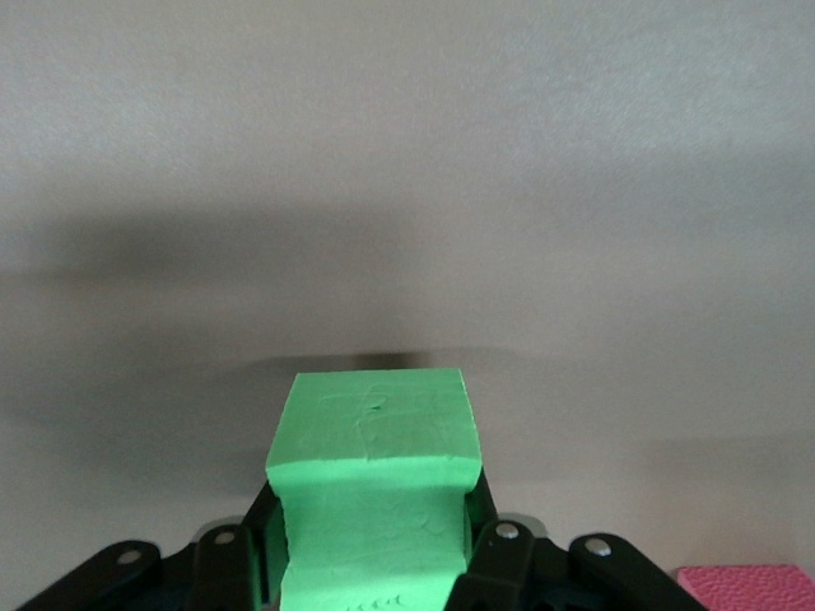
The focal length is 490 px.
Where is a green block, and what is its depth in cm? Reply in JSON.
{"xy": [375, 461], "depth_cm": 13.3}
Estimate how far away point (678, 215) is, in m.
0.201
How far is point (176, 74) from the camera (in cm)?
19.0
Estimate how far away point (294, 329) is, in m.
0.215
